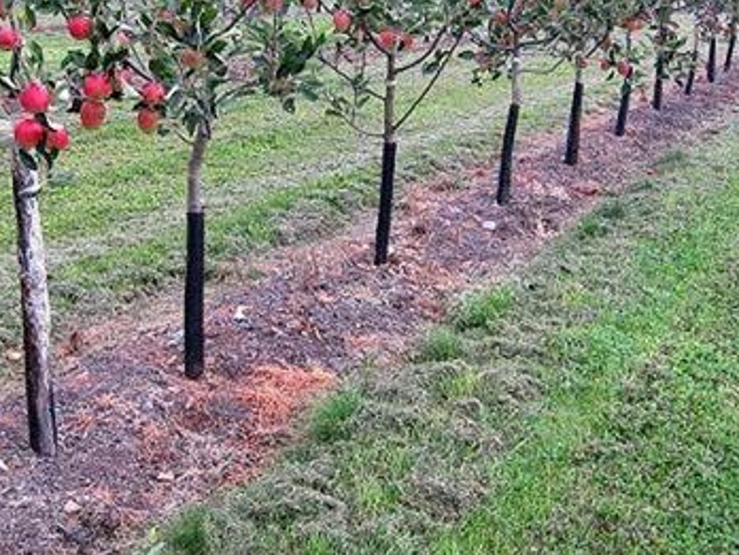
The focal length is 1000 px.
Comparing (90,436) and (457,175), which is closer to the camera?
(90,436)

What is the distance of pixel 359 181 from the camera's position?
11.1 m

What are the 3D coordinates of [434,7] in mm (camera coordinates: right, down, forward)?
(473, -1966, 7217)

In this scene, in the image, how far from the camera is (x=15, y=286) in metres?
7.79

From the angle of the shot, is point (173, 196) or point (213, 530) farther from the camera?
point (173, 196)

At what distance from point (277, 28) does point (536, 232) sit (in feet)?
16.0

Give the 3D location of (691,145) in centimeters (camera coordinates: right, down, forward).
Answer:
(457, -189, 1444)

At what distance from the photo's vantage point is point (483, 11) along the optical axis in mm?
8188

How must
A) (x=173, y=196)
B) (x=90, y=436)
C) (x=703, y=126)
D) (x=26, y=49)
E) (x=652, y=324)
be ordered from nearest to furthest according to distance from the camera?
1. (x=26, y=49)
2. (x=90, y=436)
3. (x=652, y=324)
4. (x=173, y=196)
5. (x=703, y=126)

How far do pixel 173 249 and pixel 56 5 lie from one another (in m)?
4.45

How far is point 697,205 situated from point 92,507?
7.69m

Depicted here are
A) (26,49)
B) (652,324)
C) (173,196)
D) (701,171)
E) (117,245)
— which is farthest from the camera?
(701,171)

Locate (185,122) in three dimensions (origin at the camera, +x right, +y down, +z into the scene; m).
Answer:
(-0.98, -0.83, 5.28)

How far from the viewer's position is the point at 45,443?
525cm

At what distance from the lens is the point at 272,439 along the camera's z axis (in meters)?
5.85

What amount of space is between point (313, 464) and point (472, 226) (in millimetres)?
5077

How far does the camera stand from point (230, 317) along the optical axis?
23.8ft

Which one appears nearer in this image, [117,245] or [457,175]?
[117,245]

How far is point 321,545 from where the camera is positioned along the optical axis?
4568 mm

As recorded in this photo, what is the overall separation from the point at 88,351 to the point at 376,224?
3268mm

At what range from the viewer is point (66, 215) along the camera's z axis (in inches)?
378

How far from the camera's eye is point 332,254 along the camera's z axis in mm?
8710

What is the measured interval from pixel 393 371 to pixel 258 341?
1.01 meters
